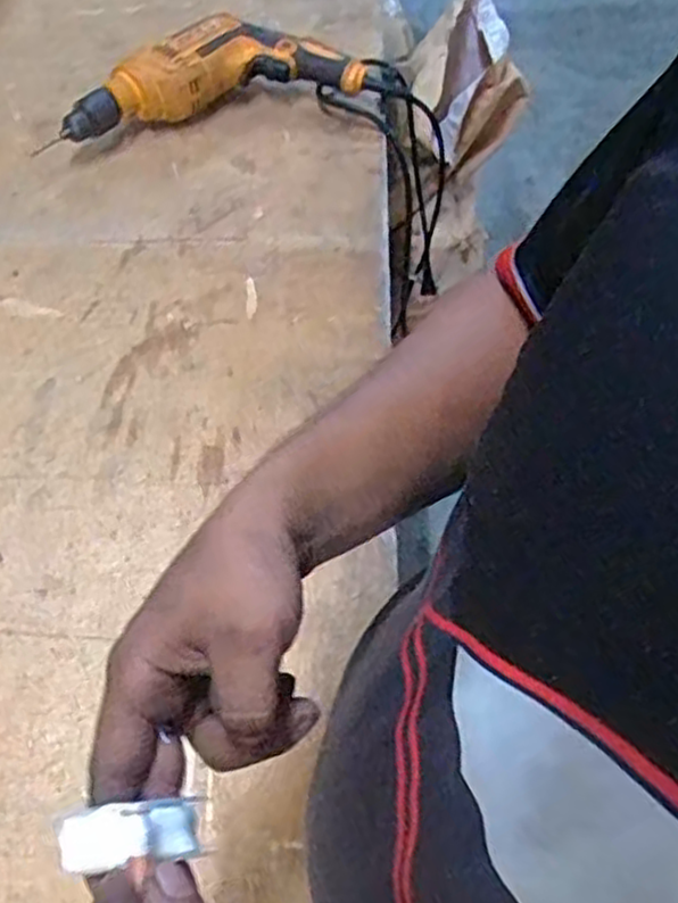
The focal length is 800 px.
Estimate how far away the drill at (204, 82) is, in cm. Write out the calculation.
Opposite edges: (51, 142), (402, 84)
Real span ≈ 39.8 cm
Apparent span = √((402 - 51)² + (142 - 84)²) = 356 px
Distance = focal length · real span / apparent span = 800 · 39.8 / 356 = 89.4 cm
